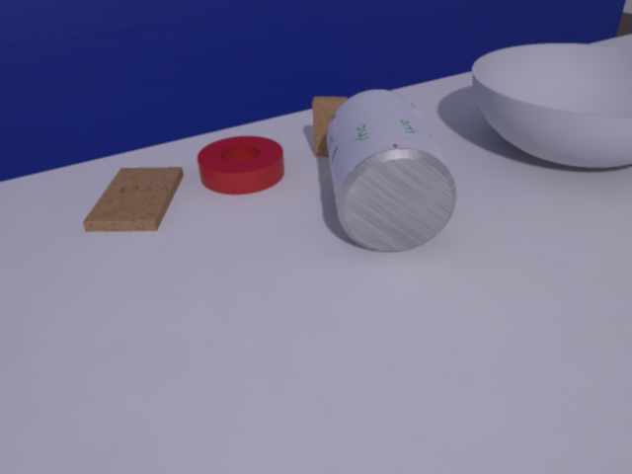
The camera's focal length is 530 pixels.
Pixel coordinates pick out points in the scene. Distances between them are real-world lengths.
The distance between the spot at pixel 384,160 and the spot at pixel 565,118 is 6.2 inches.
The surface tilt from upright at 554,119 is 8 degrees.
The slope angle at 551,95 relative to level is 44 degrees.
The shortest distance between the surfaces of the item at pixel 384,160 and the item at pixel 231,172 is 1.6 inches.
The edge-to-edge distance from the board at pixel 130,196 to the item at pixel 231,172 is 0.6 inches.
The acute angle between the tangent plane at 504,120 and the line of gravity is 24 degrees.
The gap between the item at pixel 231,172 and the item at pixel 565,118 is 6.6 inches.
